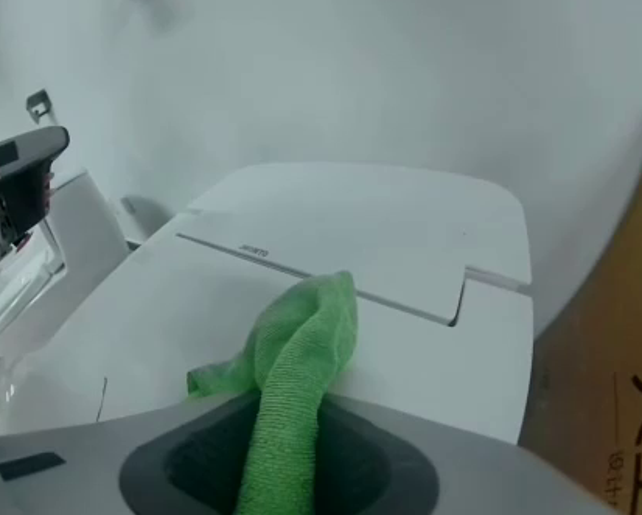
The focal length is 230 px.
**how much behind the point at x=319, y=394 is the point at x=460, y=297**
Roughly 5.1 centimetres.

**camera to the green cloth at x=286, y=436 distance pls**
Roughly 7.9 centimetres.

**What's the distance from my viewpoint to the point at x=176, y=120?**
Roughly 49.0 centimetres.

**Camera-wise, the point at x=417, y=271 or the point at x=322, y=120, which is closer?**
The point at x=417, y=271.

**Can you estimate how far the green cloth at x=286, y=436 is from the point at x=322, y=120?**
Roughly 42.8 centimetres.

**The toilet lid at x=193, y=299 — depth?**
Roughly 17.8 centimetres.

